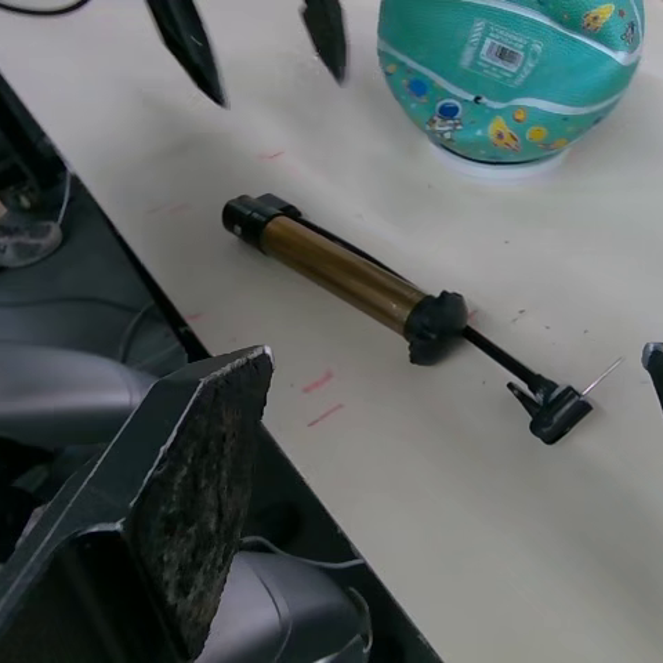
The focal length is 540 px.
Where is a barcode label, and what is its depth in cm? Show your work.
Location: (497, 54)
Opposite edges: (483, 47), (521, 64)
Size in the image = √((521 − 483)² + (64 − 47)²) = 42 px
Real size ≈ 2.8 cm
Depth = focal length × real size ÷ size in the image = 540 × 2.8 ÷ 42 = 36.0 cm
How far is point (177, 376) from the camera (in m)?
0.077
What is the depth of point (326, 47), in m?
0.306
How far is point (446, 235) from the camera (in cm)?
37.0
